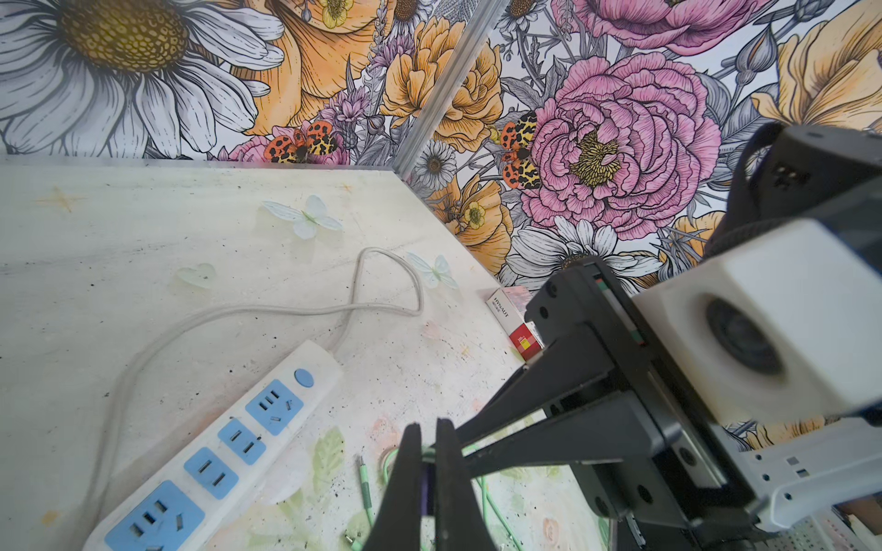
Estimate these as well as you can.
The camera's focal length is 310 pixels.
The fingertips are 22 cm off the table.
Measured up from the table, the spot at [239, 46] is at 14 cm.
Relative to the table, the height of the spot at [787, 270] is 31 cm.
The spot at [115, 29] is 12 cm above the table.
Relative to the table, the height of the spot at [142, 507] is 3 cm.
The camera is 31 cm above the table.
